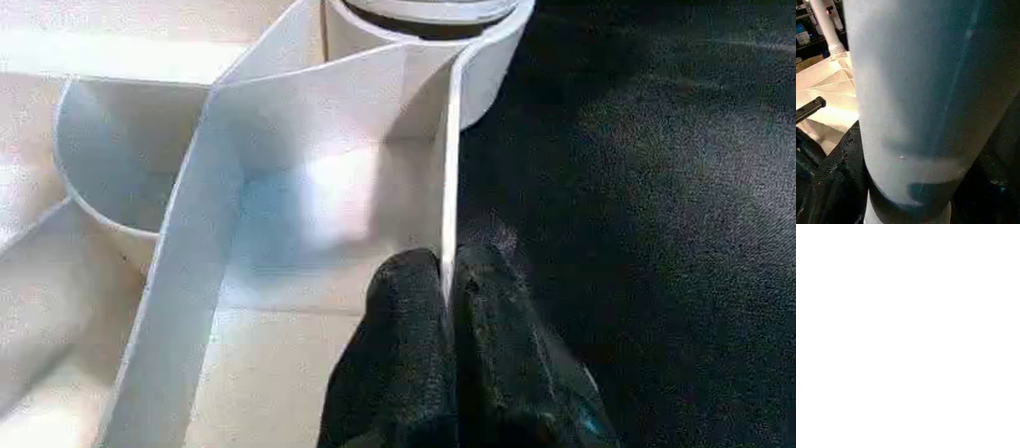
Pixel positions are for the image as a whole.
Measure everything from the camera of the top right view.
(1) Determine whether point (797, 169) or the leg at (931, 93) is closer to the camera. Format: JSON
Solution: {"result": "leg at (931, 93)"}
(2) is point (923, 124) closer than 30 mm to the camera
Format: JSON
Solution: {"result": false}
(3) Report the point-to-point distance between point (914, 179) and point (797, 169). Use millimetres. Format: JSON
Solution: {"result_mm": 174}
